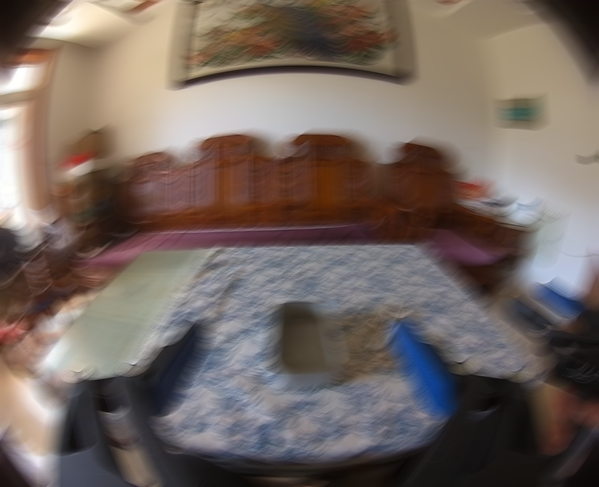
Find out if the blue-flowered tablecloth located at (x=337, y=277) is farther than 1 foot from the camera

Yes.

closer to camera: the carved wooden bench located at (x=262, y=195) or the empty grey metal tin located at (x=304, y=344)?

The empty grey metal tin.

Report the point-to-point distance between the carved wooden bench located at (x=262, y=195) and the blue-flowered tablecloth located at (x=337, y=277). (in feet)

3.4 feet.

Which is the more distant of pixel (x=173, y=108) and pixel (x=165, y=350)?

Pixel (x=173, y=108).

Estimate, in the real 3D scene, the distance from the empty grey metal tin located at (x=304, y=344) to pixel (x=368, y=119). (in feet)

5.2 feet.

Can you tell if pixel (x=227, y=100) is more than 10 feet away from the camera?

No.

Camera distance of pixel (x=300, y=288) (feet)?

2.2 feet.

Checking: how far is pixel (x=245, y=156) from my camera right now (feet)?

4.9 feet.

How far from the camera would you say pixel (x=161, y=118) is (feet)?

4.5 feet.

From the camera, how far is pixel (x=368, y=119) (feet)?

4.7 feet.

